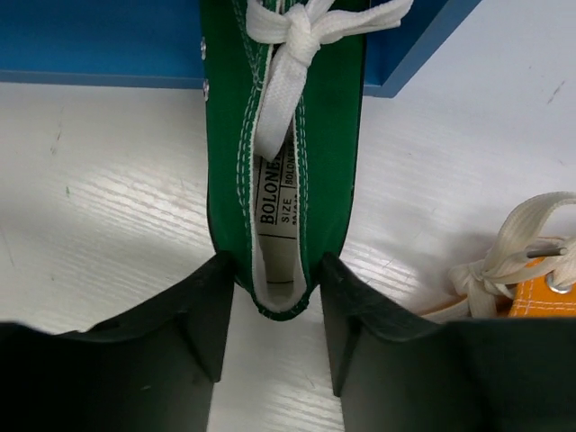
Prompt: Checking: how far is pixel (x=359, y=233) from my camera right now in cm?
Response: 19.2 centimeters

Prompt: Is pixel (x=252, y=278) nearer to the camera than pixel (x=472, y=127), or the other way round?
Response: pixel (x=252, y=278)

Prompt: Which is further into the scene, pixel (x=458, y=250) or pixel (x=305, y=106)?
Response: pixel (x=458, y=250)

Prompt: If I'm looking through this camera, how far away is pixel (x=116, y=325) in cm?
Response: 7.5 centimeters

Prompt: What's the range from the camera to pixel (x=23, y=17) in cm?
Response: 17.8 centimeters

